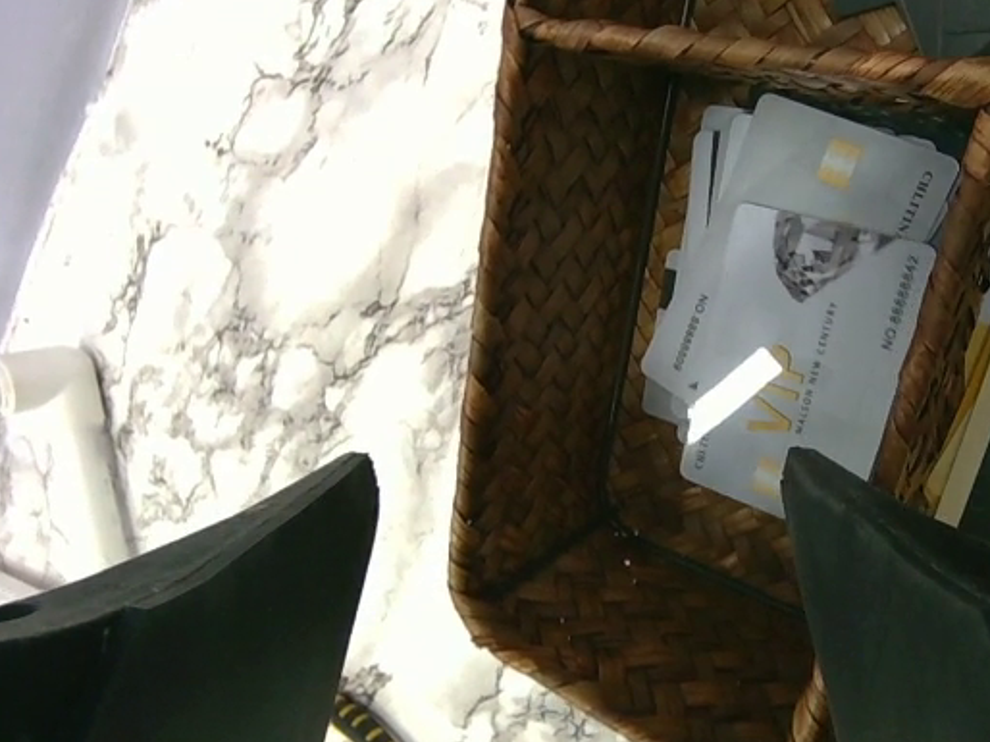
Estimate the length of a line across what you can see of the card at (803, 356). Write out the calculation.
Real size: about 8.7 cm
Opposite edges: (765, 510), (837, 224)
Size in pixels = sqrt((837 - 765)^2 + (510 - 224)^2) = 295 px
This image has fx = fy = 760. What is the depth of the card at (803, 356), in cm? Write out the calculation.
Depth = focal length * real size / size in pixels = 760 * 8.7 / 295 = 22.4 cm
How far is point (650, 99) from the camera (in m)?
0.209
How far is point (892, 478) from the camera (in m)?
0.131
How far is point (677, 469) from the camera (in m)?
0.245
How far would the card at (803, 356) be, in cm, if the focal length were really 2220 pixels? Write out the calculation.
Depth = focal length * real size / size in pixels = 2220 * 8.7 / 295 = 65.5 cm
